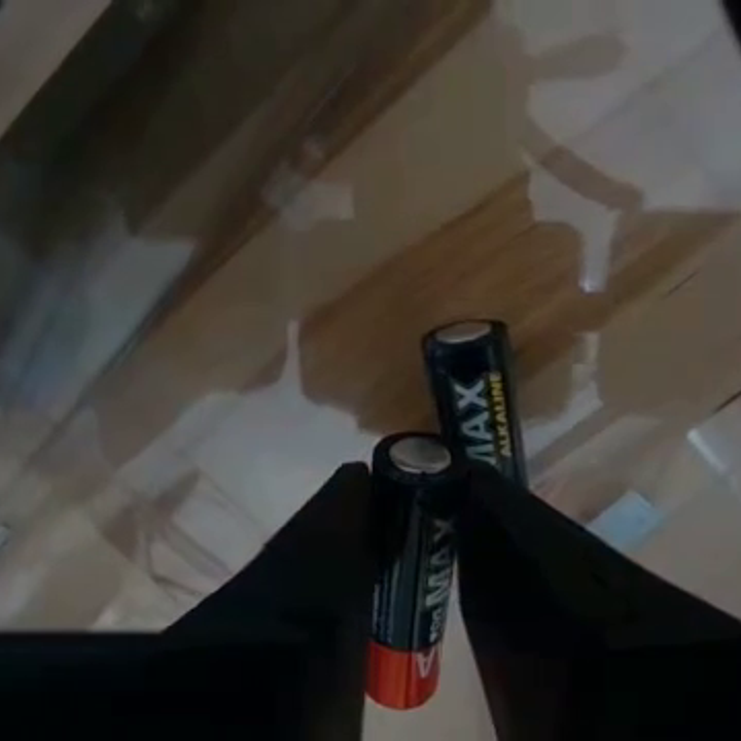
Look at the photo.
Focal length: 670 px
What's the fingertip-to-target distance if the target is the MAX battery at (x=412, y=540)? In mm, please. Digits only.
16

